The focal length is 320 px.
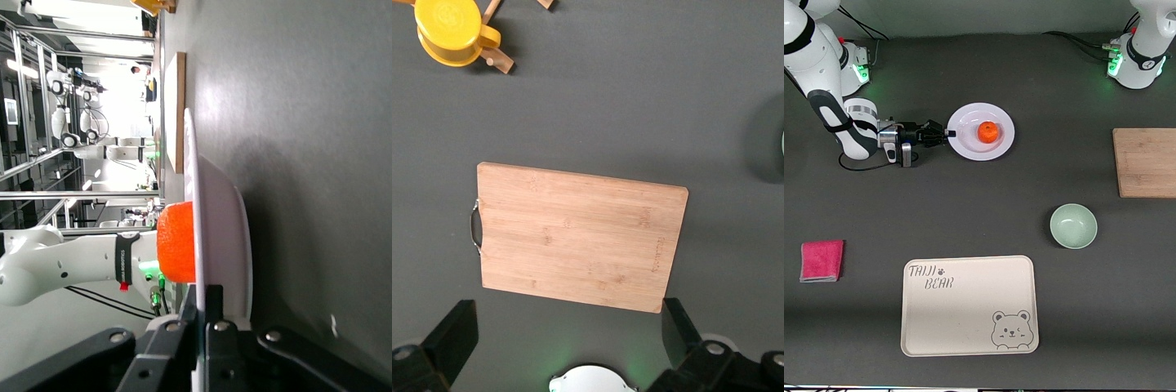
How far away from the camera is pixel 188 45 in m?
0.54

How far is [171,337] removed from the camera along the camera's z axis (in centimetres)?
11.5

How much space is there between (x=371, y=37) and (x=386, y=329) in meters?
0.09

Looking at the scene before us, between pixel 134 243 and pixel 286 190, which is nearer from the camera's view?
pixel 286 190

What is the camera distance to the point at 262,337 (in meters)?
0.11

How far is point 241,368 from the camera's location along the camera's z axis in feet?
0.29

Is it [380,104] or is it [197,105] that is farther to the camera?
[197,105]

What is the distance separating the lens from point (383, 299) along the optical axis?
0.307 feet

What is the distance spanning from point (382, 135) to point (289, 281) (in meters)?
0.09

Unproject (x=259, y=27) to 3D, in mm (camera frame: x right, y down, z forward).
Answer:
(41, -109, 201)

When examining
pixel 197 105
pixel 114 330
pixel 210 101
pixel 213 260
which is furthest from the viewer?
pixel 197 105

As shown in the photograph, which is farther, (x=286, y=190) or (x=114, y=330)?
(x=286, y=190)

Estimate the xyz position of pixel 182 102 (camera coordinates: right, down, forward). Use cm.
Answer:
(-2.8, -18.5, 63.0)

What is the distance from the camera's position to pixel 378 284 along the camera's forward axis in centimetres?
9.5

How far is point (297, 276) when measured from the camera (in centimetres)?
15.1

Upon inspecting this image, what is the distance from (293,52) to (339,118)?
0.06 metres

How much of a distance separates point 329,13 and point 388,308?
0.364 ft

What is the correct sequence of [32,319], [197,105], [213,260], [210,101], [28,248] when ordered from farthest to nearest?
[32,319], [28,248], [197,105], [210,101], [213,260]

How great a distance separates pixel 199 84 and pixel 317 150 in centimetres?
34.8

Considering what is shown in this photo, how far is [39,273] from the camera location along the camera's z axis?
0.69 meters

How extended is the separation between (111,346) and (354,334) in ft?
0.28

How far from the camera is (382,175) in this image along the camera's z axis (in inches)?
3.68

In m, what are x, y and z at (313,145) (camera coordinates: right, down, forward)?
(0.051, -0.022, 0.135)
